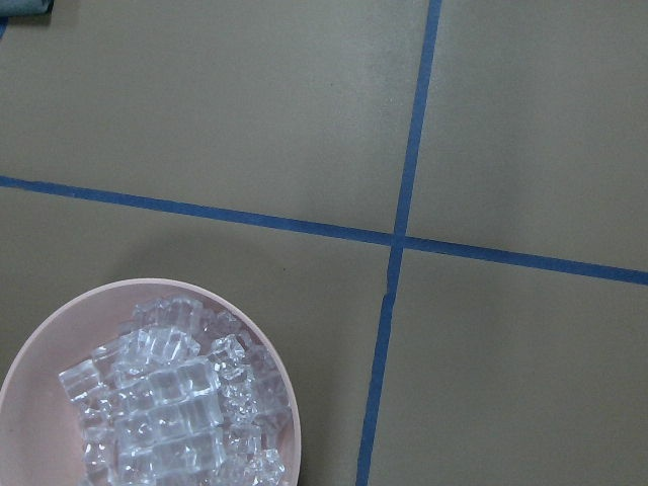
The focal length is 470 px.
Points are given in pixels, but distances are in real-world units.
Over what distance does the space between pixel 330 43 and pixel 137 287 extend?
262 millimetres

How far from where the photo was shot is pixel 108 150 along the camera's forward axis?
1.383 ft

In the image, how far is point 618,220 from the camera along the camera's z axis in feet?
1.216

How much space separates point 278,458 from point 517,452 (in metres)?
0.183

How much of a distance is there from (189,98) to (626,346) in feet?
1.361

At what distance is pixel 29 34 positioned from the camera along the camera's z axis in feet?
1.455

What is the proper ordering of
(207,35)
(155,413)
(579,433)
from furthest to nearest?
(207,35) > (579,433) > (155,413)

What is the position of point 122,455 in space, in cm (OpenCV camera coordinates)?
(-14.4, 15.1, 33.1)

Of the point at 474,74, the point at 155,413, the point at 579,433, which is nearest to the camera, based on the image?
the point at 155,413

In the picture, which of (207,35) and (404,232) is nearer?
(404,232)

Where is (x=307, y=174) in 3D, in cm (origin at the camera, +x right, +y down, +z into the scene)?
(-1.5, -5.7, 40.0)

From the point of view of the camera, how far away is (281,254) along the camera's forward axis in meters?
0.395

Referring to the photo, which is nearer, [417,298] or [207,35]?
[417,298]

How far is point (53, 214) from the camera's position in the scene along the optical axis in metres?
0.420

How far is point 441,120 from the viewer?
394 mm

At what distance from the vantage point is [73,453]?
348 millimetres

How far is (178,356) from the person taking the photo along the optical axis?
1.082 feet

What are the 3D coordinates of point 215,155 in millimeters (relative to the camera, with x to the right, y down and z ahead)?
(-97, -76, 411)

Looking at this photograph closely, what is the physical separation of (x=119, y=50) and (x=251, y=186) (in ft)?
0.600

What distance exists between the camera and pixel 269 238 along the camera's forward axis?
397 mm

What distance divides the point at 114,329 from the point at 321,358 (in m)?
0.162

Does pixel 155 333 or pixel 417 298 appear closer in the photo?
pixel 155 333

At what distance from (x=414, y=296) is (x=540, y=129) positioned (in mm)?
172
